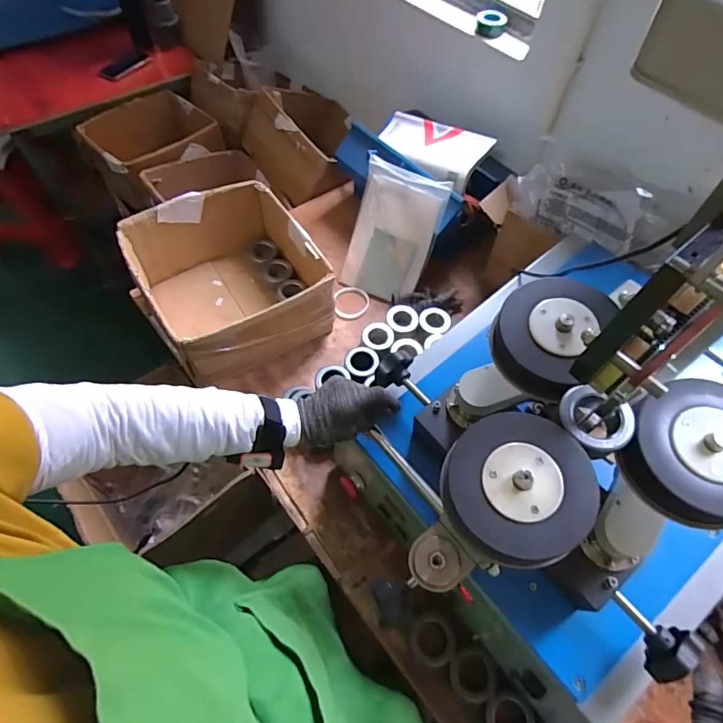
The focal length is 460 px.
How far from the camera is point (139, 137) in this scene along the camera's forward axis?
3.940 feet

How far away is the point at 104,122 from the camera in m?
1.24

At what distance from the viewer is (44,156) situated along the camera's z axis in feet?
4.72

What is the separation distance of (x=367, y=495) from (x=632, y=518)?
0.38 metres

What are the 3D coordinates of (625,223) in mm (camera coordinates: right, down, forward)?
(494, -258, 853)

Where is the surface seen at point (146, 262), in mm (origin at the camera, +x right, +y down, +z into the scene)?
(-458, -210, 972)

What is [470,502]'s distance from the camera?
0.41 metres

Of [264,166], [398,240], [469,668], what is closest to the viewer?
[469,668]

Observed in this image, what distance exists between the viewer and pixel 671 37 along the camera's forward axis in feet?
0.56

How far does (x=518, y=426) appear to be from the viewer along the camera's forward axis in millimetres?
436

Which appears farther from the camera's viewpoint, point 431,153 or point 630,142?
point 431,153

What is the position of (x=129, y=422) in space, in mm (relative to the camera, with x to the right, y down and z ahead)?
(-215, 57, 422)

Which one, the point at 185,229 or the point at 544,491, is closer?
the point at 544,491

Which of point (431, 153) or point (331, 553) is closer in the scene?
point (331, 553)

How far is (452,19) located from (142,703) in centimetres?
118.7

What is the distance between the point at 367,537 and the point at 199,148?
1069mm

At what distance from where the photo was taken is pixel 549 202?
0.89 metres

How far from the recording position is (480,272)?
1041mm

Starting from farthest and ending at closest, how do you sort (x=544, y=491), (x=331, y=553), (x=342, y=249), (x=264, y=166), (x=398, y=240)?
(x=264, y=166) > (x=342, y=249) > (x=398, y=240) > (x=331, y=553) > (x=544, y=491)

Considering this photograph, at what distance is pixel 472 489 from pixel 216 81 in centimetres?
131.7

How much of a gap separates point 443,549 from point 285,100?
127.6cm

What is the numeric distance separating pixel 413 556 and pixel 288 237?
2.156 feet

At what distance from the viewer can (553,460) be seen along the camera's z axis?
422 millimetres
